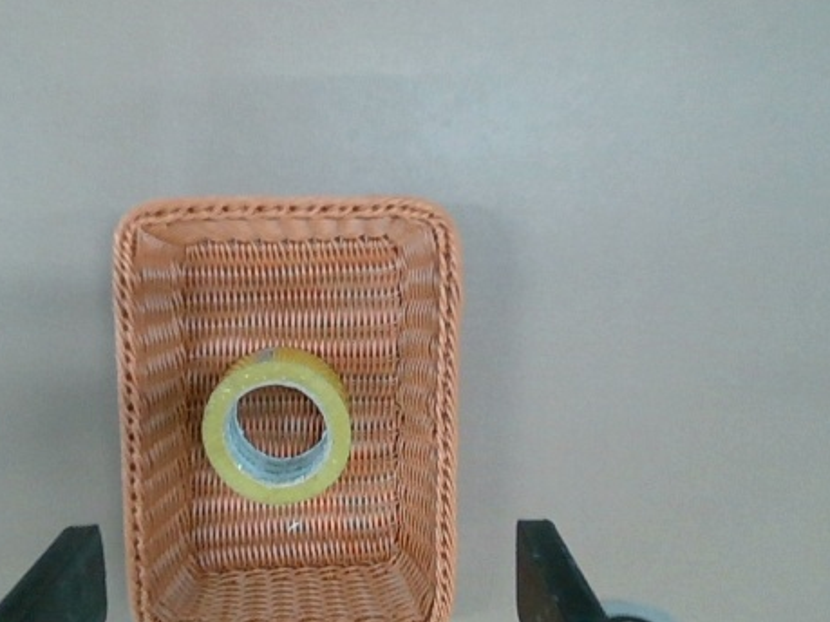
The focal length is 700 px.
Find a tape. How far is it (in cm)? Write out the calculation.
Location: (223, 447)
Endpoints: (202, 443), (347, 412)
Size in pixels = √((347 − 202)² + (443 − 412)²) = 148 px
Actual size ≈ 10.8 cm
Distance from the camera = focal length × actual size ÷ size in pixels = 700 × 10.8 ÷ 148 = 51.1 cm
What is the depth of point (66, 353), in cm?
55.6
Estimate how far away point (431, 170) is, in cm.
54.1
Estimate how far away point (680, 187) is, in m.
0.543
